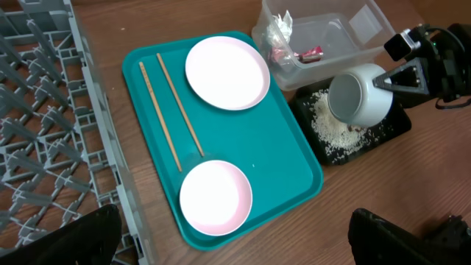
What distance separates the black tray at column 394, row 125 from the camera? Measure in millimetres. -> Roughly 588 millimetres from the viewpoint.
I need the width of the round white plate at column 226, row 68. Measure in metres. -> Somewhere near 0.186 metres.
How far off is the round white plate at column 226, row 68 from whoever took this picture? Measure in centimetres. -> About 53.2 centimetres.
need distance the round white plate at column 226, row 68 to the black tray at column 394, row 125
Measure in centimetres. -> About 43.7 centimetres, straight-line.
